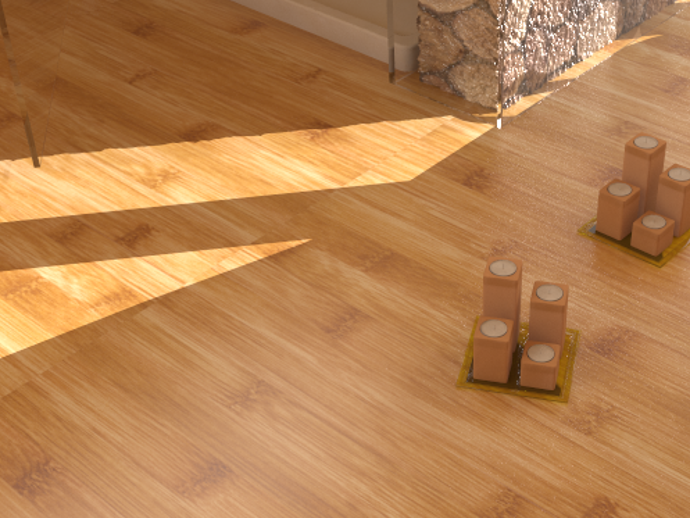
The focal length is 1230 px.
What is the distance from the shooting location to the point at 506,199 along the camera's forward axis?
1.88 metres

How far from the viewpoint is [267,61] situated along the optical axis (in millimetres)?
2280

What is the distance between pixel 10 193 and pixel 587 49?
101 cm

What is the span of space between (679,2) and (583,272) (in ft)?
2.79

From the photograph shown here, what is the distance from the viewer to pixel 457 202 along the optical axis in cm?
189

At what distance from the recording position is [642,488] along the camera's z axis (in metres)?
1.41

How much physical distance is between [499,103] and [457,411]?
68 cm

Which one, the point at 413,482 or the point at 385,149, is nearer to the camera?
the point at 413,482

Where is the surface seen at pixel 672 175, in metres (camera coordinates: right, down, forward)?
(0.47, -0.12, 1.75)

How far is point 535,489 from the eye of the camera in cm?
142

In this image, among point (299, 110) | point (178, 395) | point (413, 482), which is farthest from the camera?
point (299, 110)

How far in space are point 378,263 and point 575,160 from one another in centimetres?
41

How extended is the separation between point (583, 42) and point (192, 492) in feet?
3.68

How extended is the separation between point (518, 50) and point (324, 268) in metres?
0.52

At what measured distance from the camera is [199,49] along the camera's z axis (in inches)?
91.9

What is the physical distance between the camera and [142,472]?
1.47 m

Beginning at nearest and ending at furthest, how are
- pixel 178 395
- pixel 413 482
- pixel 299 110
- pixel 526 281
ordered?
1. pixel 413 482
2. pixel 178 395
3. pixel 526 281
4. pixel 299 110

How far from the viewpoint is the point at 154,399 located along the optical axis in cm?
157

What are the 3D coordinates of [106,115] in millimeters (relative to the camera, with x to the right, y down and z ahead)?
(-417, -250, 2151)

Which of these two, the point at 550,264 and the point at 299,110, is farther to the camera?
the point at 299,110

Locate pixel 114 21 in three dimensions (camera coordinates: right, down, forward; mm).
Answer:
(-458, -472, 2448)

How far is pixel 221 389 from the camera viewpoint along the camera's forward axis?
1.58 metres
